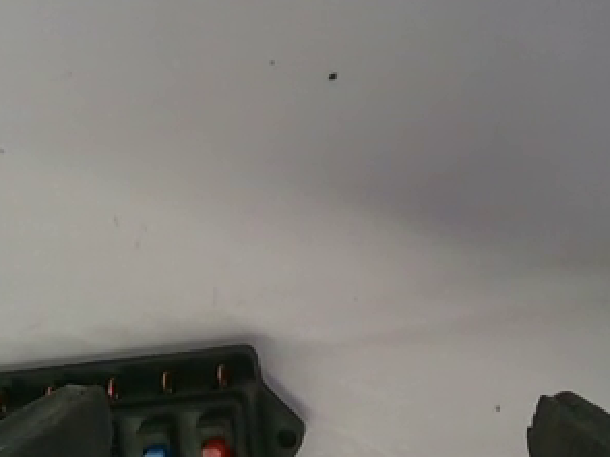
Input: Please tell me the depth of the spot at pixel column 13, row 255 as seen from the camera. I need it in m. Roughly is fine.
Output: I'd say 0.23 m.
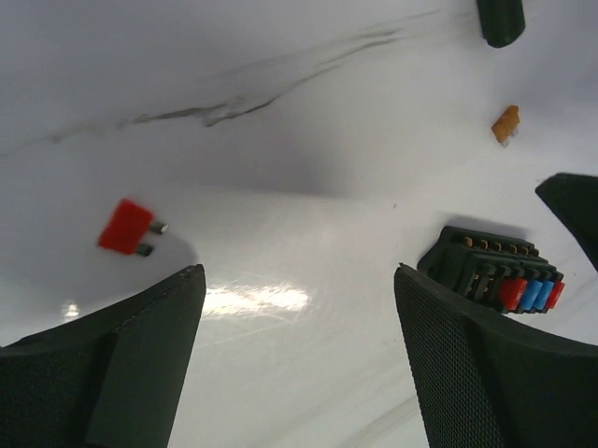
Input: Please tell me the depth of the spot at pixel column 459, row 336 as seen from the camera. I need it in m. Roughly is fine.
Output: I'd say 0.09 m.
